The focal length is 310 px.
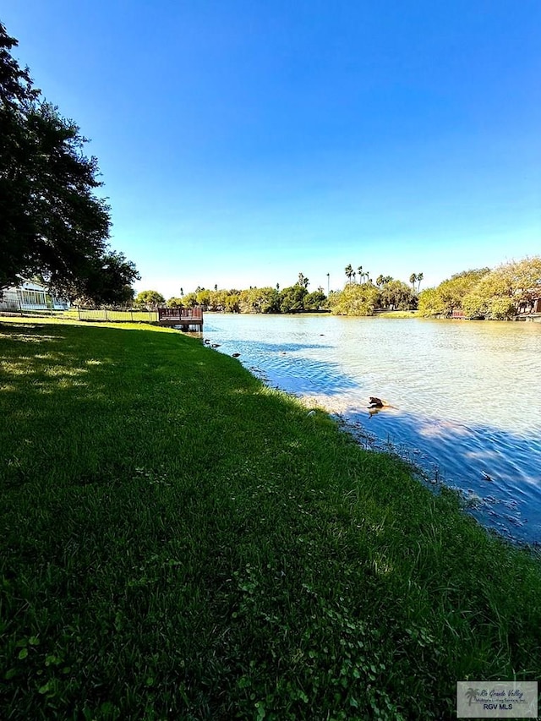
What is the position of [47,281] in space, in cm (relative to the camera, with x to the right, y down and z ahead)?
(-1503, -531, 2070)

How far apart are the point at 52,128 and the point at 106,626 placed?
20.3 m

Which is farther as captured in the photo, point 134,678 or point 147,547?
point 147,547

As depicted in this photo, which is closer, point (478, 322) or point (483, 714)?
point (483, 714)

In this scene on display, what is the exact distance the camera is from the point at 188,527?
107 inches

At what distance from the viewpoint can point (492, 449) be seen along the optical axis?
20.6 ft

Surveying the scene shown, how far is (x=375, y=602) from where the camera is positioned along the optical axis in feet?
7.07

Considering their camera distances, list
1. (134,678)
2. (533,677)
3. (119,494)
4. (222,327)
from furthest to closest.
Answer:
(222,327), (119,494), (533,677), (134,678)

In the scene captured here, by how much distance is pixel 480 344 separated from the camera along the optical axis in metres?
23.8

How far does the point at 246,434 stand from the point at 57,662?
3583 mm

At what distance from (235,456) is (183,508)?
1280mm

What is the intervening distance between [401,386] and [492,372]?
581 centimetres

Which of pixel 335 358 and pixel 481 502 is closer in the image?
pixel 481 502

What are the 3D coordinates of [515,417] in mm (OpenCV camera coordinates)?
(6550, 1516, 8211)

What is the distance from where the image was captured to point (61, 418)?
4836 millimetres

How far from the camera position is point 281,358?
17625mm

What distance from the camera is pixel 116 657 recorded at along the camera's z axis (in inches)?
64.3

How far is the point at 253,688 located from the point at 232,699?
11 centimetres

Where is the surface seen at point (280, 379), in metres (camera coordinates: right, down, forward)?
(0.40, 0.76, 12.48)

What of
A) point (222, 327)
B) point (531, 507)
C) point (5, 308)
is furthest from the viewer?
point (222, 327)

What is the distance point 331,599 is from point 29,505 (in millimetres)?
2715

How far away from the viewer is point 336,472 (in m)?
4.23

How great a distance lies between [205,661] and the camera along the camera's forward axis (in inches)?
65.8
